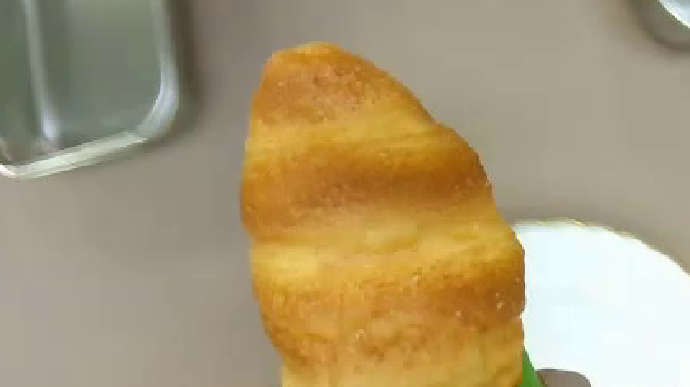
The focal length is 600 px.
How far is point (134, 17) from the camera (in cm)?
32.9
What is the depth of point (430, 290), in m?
0.103
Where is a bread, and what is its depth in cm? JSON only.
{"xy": [387, 262], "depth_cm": 10.5}
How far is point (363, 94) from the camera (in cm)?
11.0
